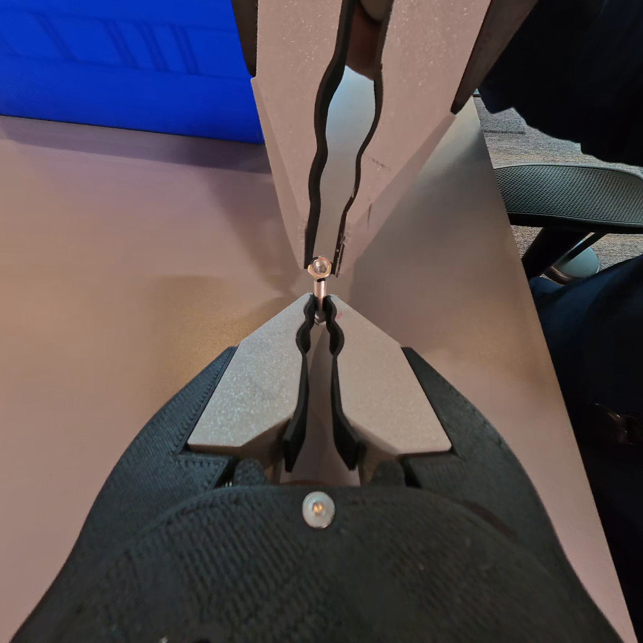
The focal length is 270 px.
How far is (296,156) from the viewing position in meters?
0.092

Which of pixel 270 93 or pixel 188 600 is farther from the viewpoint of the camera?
pixel 270 93

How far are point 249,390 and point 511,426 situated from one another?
6.07 inches

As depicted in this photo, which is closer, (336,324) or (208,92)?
(336,324)

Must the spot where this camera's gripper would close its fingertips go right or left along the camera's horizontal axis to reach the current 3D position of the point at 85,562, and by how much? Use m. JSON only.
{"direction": "left", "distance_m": 0.040}

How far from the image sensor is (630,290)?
22.9cm

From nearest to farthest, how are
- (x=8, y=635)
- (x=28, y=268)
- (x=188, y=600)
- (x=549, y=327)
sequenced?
(x=188, y=600)
(x=8, y=635)
(x=28, y=268)
(x=549, y=327)

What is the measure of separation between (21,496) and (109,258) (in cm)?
14.6

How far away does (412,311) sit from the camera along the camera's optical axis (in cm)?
18.1

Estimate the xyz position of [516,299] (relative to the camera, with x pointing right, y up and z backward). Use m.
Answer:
(0.134, 0.015, -0.186)

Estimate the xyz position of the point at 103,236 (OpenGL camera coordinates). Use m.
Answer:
(-0.163, 0.064, -0.202)

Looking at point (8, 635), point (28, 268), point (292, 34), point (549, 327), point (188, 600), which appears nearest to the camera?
point (188, 600)

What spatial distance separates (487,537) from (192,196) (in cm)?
25.9

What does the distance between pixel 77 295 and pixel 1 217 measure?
0.345 feet

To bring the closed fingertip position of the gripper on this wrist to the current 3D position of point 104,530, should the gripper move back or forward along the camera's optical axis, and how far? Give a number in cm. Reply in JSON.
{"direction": "back", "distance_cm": 10.2}

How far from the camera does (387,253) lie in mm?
200

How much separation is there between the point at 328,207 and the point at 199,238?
10.3 cm

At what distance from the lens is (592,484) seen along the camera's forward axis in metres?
0.198

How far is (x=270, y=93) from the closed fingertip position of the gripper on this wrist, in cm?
8.9

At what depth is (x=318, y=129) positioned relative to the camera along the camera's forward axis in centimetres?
8.8

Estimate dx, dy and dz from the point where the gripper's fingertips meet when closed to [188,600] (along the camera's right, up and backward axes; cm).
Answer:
(-1.9, -5.6, 11.3)

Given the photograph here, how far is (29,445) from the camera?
0.478 feet

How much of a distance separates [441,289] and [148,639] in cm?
19.7

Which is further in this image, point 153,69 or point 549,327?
point 549,327

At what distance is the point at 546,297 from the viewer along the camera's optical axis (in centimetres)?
32.8

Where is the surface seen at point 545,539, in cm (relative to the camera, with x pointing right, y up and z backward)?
(4.1, -4.0, -4.9)

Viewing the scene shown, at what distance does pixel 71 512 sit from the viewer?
0.441 ft
